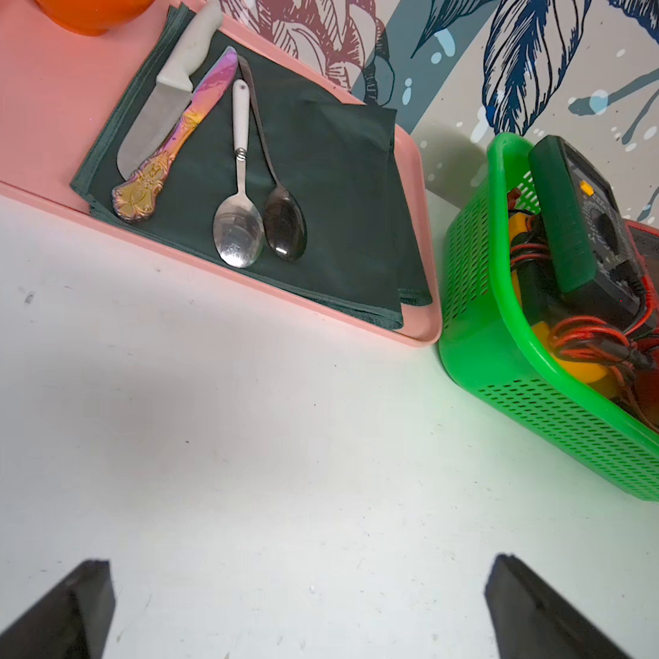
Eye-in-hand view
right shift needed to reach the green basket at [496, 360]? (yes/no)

Yes

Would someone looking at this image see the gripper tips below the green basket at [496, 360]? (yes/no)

Yes.

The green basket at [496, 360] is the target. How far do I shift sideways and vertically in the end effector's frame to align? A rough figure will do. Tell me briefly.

You'd move 0.15 meters to the right and 0.06 meters down.

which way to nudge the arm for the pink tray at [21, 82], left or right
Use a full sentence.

To bring the tool in line with the pink tray at [21, 82], nudge it left.

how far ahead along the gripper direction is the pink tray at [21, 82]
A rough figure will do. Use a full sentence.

To be level with the pink tray at [21, 82], the gripper must still advance 0.24 meters.

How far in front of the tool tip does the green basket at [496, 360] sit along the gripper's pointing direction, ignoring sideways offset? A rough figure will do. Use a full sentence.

The along-axis distance from the fingertips to the green basket at [496, 360] works out to 0.21 meters.

